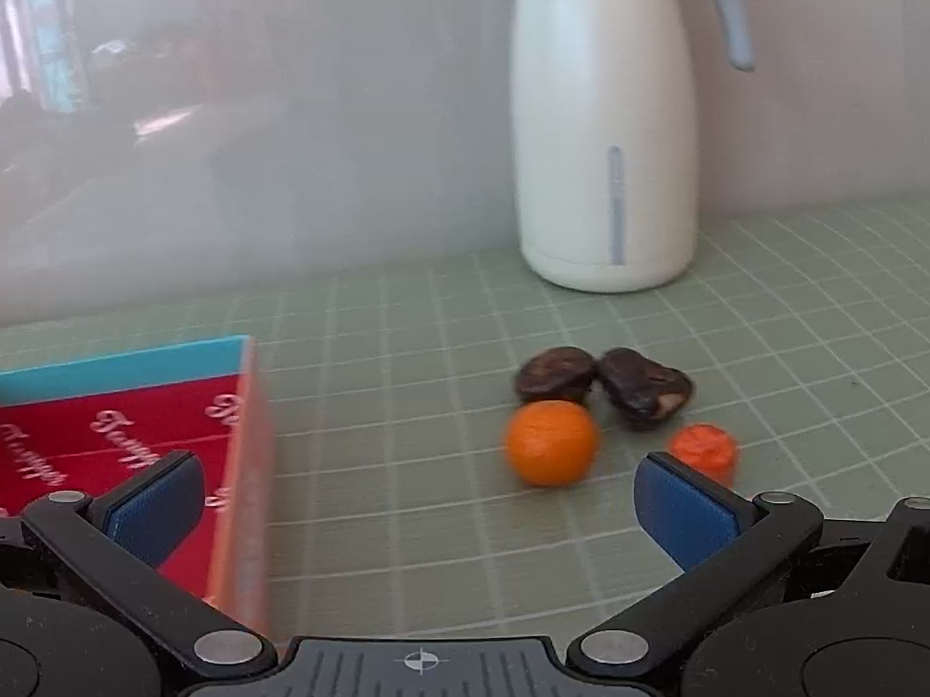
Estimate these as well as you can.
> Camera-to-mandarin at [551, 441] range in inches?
10 in
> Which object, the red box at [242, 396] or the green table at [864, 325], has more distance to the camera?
the green table
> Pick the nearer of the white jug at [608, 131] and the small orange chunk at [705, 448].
the small orange chunk
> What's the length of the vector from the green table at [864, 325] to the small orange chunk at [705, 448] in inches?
8 in
